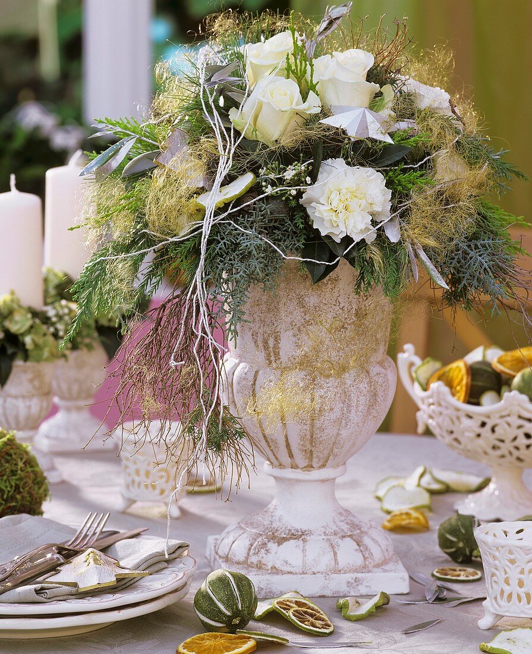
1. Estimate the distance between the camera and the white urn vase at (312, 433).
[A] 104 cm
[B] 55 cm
A
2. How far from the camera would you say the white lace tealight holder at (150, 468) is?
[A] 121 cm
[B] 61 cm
A
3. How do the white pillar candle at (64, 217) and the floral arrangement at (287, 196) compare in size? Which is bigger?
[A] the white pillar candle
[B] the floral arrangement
B
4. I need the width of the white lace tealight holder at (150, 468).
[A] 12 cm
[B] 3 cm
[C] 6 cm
C
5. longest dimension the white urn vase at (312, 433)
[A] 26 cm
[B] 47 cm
A
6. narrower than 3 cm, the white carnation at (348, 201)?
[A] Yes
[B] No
B
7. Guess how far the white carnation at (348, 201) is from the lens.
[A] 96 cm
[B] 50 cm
A
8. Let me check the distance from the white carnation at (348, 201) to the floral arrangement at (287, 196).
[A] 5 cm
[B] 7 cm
A
